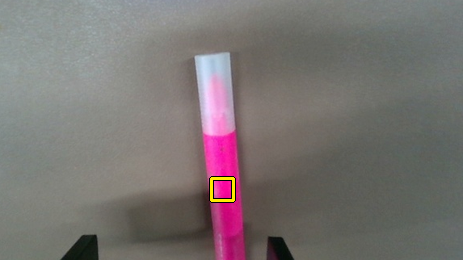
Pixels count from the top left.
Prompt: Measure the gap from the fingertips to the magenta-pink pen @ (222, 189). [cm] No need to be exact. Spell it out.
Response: Four centimetres

